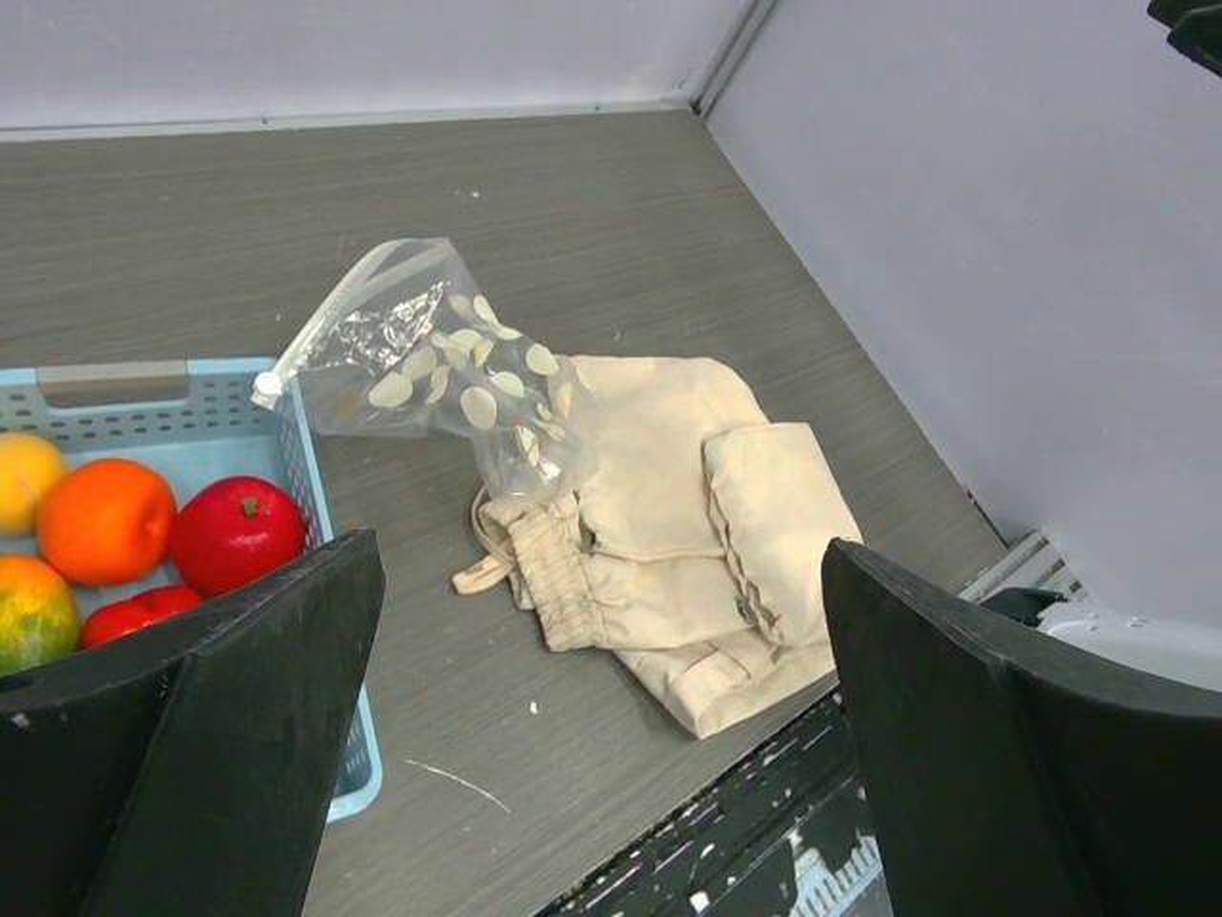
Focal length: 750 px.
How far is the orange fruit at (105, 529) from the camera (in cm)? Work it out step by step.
Real size ≈ 7.5 cm
Endpoints: (105, 459), (105, 585)
Size in the image = 585 − 459 = 126 px
Depth = focal length × real size / size in the image = 750 × 7.5 / 126 = 44.6 cm
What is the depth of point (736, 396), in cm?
74.5
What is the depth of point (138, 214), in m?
0.608
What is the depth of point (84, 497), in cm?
43.0
